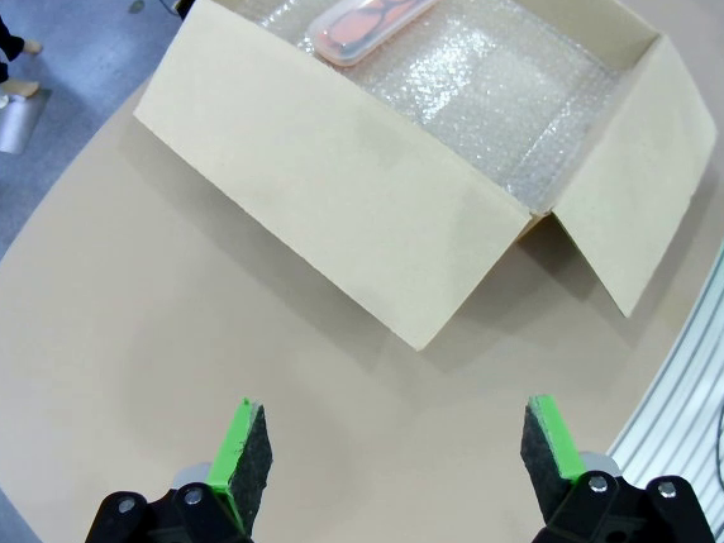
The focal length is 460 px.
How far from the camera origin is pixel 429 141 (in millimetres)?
304

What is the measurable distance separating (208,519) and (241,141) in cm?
31.5

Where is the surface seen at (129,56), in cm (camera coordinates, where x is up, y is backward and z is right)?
(76.7, -136.4, -82.8)

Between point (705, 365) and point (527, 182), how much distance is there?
389 millimetres

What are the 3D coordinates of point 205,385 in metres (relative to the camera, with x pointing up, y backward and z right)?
(-0.098, -0.374, -0.136)

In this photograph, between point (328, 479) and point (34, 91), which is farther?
point (34, 91)

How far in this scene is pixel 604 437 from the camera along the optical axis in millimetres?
354

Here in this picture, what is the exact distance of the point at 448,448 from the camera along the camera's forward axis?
0.358 m

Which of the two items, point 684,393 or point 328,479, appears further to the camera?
point 684,393

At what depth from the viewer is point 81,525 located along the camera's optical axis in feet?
1.124

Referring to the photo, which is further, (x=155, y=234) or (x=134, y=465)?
(x=155, y=234)

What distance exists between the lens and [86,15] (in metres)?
1.432

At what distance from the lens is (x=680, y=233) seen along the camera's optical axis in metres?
0.391

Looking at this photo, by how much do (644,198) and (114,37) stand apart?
178.1cm

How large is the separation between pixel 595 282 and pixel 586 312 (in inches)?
1.15

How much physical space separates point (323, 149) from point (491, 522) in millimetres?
335

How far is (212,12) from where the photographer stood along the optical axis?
34.4 centimetres

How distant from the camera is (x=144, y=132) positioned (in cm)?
42.8

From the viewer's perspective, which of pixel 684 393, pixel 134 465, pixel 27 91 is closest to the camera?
pixel 134 465

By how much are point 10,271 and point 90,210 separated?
125mm

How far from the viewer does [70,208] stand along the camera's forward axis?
41.4 centimetres

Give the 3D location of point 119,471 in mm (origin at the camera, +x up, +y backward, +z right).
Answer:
(-183, -356, -227)

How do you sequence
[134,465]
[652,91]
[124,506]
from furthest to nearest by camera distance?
1. [134,465]
2. [652,91]
3. [124,506]
